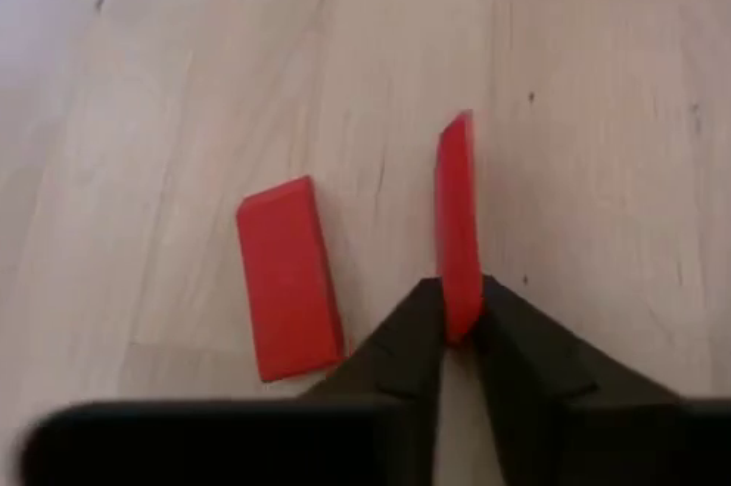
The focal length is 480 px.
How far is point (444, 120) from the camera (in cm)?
12.0
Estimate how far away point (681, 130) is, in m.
0.107
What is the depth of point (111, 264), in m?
0.128
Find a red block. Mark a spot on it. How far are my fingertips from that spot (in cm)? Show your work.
Where the fingertips would meet: at (464, 299), depth: about 10.9 cm
Red block: at (294, 314), depth: about 10.1 cm
Forward = object depth - fingertip depth = 10.1 - 10.9 = -0.8 cm
Right of the fingertips: about -3.7 cm
Down from the fingertips: about 0.2 cm
Total distance = sqrt(forward^2 + right^2 + down^2) = sqrt((-0.8)^2 + (-3.7)^2 + 0.2^2) = 3.8 cm
